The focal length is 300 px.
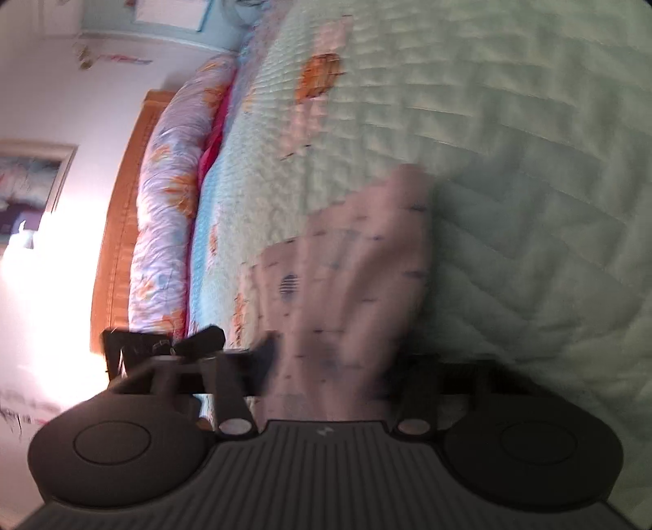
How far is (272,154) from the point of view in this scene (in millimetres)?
377

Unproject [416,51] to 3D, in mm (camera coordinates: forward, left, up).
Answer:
(143, -53, 128)

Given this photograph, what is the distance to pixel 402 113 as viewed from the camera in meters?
0.15

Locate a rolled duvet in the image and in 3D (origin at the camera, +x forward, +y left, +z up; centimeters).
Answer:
[163, 212], at (100.3, 60.8, 20.4)

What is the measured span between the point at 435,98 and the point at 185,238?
1.07 metres

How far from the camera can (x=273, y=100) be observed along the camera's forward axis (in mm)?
440

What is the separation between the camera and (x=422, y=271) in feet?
0.38

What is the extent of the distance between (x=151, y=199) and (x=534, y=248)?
1.22 meters

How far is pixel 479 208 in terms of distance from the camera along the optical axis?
0.10m

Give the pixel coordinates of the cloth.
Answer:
(351, 277)

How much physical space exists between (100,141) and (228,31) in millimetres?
1297

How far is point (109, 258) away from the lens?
47.83 inches

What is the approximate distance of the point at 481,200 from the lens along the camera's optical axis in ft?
0.34

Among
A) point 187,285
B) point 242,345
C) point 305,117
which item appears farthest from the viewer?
point 187,285

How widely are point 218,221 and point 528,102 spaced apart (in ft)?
2.48

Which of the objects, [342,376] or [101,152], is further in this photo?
[101,152]

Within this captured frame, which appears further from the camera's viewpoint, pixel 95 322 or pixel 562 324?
pixel 95 322

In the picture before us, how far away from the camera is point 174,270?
980 millimetres

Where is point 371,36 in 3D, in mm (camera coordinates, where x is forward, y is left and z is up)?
(192, -35, 186)
